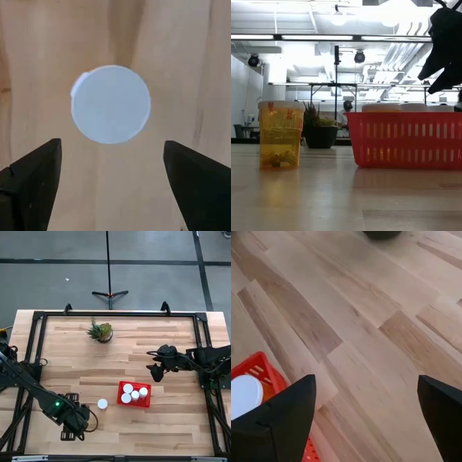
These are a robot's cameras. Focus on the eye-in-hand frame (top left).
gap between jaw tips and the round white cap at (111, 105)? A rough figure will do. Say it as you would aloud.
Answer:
Three centimetres.
